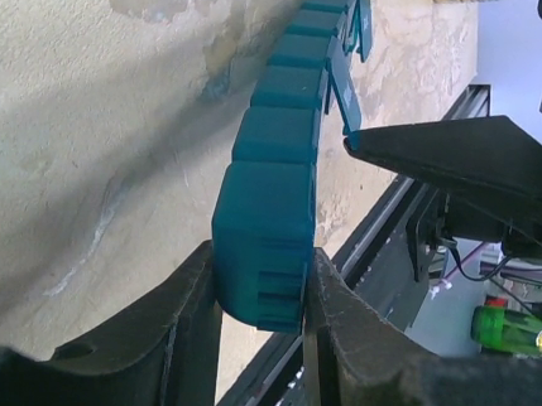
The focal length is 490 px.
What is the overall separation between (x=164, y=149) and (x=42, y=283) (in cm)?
6.3

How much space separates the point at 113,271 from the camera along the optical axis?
0.17 meters

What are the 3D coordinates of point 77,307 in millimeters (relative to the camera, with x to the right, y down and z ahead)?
(-62, 33, 162)

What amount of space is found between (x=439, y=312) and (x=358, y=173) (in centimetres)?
32.0

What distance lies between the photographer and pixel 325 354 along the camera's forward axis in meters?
0.07

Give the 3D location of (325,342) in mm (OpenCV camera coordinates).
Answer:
(9, 22, 80)

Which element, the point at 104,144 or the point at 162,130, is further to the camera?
the point at 162,130

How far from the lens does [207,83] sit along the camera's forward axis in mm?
200

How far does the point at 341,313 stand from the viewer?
9.3cm

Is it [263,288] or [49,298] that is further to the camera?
[49,298]

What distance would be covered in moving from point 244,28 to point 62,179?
10.8 centimetres

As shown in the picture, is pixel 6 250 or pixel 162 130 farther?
pixel 162 130

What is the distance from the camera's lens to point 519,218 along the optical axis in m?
0.17

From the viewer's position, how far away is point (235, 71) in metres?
0.21

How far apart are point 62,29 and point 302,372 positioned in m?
0.23

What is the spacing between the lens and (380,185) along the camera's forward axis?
0.39m

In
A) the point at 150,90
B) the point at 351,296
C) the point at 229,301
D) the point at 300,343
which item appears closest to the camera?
the point at 351,296

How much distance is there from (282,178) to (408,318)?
399 mm

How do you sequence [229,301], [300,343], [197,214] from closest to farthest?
[229,301] < [197,214] < [300,343]

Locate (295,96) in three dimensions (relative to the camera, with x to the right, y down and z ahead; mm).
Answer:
(8, -33, 152)

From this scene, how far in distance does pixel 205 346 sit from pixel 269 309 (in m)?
0.02

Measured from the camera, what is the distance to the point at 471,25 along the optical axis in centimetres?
60.4

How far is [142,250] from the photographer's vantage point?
183 mm
